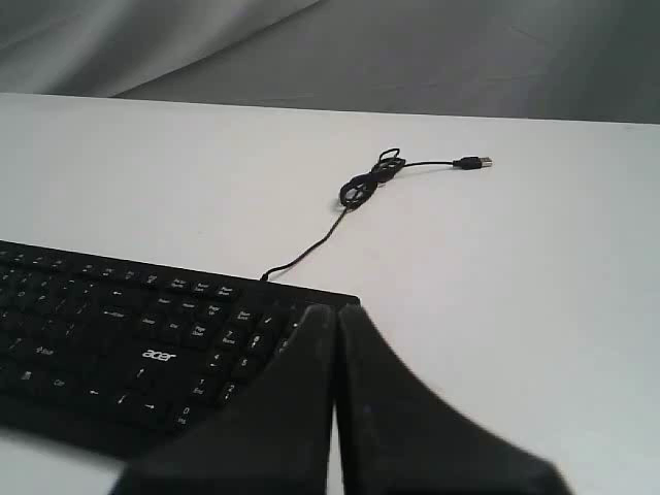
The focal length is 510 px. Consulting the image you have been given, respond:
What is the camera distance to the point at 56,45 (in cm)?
110.2

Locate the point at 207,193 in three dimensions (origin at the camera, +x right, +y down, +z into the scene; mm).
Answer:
(-125, -34, 523)

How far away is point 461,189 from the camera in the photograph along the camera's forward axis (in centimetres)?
49.9

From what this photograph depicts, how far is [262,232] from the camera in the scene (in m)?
0.460

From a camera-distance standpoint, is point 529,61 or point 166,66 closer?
point 529,61

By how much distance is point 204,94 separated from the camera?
3.656ft

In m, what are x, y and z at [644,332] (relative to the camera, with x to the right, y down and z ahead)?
(0.210, 0.071, 0.342)

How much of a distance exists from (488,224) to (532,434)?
0.664 feet

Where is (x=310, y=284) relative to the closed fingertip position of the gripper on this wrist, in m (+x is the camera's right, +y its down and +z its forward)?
(-0.016, 0.012, 0.280)

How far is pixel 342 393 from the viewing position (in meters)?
0.095

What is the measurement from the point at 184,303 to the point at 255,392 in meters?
0.299

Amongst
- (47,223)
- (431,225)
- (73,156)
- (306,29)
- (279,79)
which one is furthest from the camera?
(279,79)

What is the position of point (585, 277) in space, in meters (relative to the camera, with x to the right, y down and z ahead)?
(0.194, 0.039, 0.388)

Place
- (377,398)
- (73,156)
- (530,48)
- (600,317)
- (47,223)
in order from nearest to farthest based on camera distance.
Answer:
(377,398)
(600,317)
(47,223)
(73,156)
(530,48)

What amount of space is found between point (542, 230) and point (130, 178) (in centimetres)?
42.1

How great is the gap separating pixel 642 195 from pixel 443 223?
0.189 m

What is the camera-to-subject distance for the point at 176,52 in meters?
1.062

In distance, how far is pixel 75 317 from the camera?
35.6 centimetres

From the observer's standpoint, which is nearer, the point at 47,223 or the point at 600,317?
the point at 600,317

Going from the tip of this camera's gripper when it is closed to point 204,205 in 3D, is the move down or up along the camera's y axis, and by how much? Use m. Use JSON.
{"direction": "up", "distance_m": 0.054}

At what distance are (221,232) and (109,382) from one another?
0.180 m

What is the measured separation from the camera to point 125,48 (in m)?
1.076

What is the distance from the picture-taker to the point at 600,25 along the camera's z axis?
2.859 ft

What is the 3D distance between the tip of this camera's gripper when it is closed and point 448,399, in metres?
0.214

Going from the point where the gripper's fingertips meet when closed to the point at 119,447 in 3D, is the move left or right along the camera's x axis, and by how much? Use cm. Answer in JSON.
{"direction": "left", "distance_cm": 11.7}

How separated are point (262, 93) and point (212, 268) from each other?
2.410 feet

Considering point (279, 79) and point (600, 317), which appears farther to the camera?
point (279, 79)
